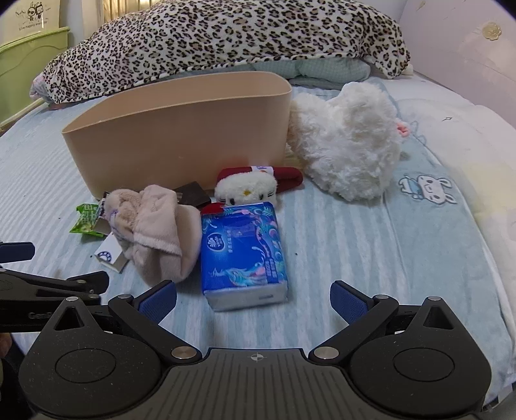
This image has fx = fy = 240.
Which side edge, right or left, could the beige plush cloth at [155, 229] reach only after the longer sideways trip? Right.
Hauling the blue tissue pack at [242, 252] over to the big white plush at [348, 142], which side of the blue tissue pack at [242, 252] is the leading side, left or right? Right.
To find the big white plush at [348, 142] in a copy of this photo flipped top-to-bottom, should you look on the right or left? Right.
